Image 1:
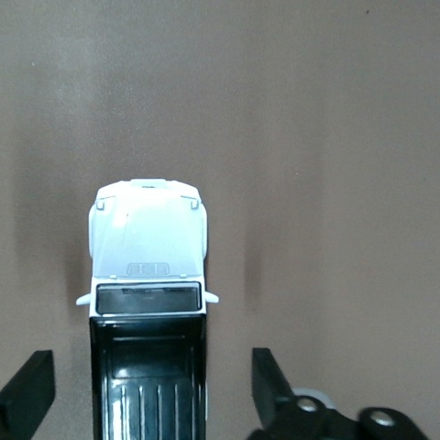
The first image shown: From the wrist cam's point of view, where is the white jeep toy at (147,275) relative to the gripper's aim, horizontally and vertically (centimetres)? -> 0.2 to the left / 4.3 up
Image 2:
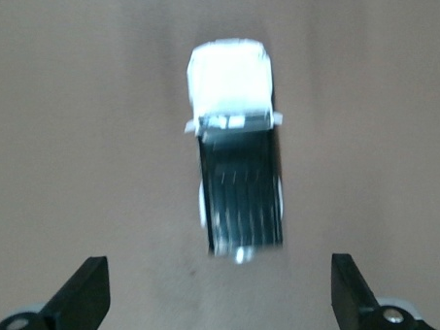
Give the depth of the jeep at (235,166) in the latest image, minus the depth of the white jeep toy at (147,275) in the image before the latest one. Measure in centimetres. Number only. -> 8.1
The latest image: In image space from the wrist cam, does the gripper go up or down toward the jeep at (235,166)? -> up
